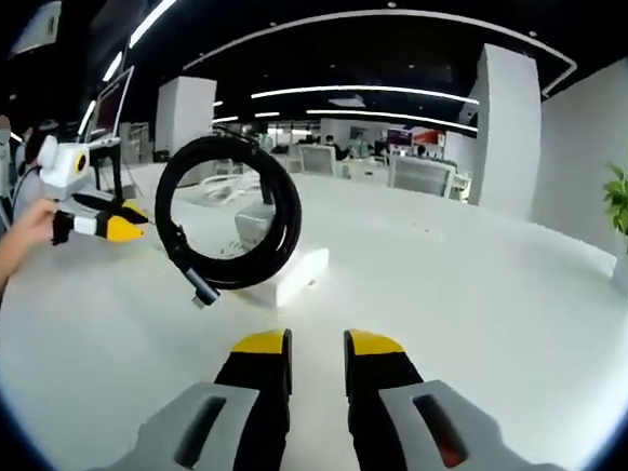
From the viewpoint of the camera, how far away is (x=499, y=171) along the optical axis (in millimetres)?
2059

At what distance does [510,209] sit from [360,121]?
3.793 metres

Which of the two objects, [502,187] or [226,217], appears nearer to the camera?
[226,217]

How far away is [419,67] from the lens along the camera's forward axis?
106.51 inches

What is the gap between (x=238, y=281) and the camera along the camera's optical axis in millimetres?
138

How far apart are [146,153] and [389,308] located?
541.9 cm

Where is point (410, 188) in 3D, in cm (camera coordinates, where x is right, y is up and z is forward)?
(68.4, 33.5, 151.0)

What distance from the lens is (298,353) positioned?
0.150 m

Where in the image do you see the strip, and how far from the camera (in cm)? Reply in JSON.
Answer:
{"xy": [289, 277], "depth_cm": 20.6}

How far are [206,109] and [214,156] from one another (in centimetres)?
506.9

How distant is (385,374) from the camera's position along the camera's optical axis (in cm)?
7.1

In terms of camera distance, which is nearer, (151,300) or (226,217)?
(151,300)

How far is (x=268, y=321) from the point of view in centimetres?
18.1

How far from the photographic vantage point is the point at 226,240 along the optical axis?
1.055 ft

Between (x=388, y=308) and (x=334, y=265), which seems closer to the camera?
(x=388, y=308)

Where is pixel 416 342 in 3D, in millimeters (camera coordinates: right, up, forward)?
(84, -90, 161)

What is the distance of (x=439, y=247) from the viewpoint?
1.134ft

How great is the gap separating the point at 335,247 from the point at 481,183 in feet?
9.539
